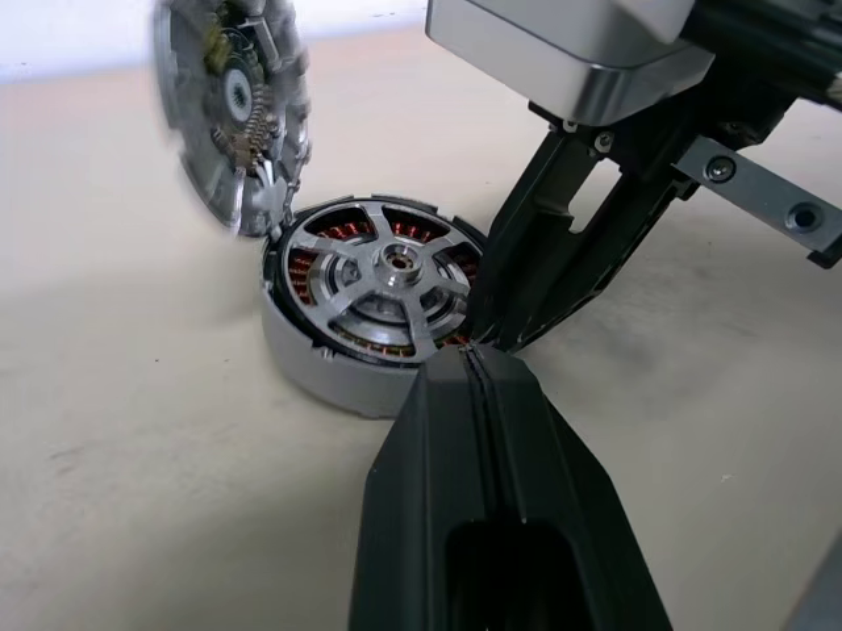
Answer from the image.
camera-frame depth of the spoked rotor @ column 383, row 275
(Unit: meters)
It's roughly 0.171 m from the lens.
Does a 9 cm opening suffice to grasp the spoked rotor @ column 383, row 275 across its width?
yes
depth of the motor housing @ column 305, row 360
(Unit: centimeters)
15.9 cm or so.
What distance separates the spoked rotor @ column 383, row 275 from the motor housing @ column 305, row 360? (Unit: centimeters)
Close to 3.7 cm.
